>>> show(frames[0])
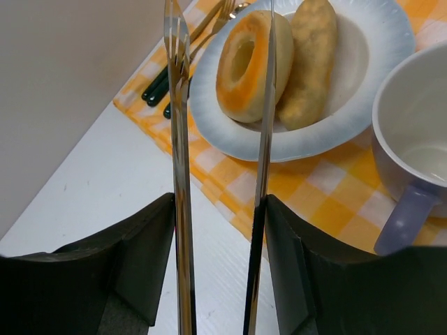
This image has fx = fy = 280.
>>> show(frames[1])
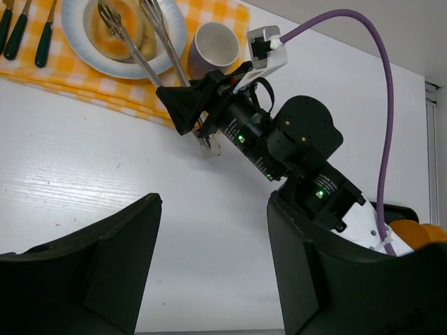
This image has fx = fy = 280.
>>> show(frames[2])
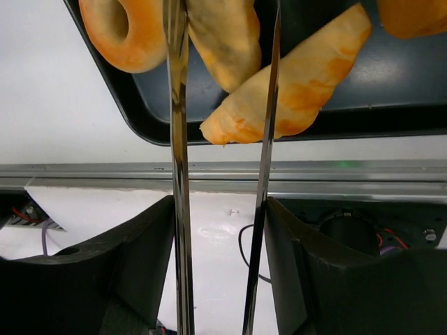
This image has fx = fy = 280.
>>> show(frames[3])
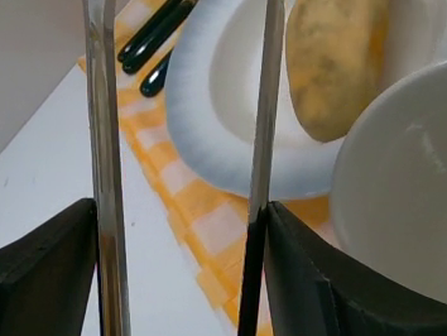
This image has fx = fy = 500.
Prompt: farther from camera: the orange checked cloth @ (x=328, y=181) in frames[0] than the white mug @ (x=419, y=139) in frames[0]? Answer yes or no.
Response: Yes

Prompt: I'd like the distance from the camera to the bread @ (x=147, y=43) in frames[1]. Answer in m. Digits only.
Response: 0.487

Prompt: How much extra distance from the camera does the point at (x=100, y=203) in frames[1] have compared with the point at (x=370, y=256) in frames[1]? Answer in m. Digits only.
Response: 0.396

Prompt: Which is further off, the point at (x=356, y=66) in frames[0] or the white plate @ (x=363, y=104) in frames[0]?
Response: point at (x=356, y=66) in frames[0]

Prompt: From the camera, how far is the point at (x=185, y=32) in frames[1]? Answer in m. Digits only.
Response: 0.515

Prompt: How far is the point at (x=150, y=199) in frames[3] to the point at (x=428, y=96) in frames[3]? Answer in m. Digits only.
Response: 0.236

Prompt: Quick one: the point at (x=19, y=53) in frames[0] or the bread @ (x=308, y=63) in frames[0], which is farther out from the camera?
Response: point at (x=19, y=53) in frames[0]

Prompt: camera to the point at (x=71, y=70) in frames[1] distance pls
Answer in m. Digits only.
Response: 0.463

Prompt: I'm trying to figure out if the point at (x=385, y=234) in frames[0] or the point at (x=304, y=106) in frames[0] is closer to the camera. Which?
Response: point at (x=385, y=234) in frames[0]

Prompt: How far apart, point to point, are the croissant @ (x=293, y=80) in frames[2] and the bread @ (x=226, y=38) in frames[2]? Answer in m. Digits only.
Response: 0.058

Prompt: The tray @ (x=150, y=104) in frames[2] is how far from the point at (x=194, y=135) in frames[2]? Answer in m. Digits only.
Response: 0.058

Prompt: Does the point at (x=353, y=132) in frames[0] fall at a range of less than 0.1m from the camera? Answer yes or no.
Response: No

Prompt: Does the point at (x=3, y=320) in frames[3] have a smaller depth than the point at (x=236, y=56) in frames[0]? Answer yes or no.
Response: Yes

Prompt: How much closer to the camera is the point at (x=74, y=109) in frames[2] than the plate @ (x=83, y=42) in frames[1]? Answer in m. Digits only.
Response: 0.126

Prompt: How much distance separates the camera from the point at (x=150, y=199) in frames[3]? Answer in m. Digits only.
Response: 0.362

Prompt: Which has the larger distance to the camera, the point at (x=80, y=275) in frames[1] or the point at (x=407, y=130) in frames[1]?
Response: point at (x=407, y=130) in frames[1]

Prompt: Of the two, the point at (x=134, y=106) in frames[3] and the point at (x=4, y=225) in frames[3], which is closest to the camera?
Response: point at (x=134, y=106) in frames[3]

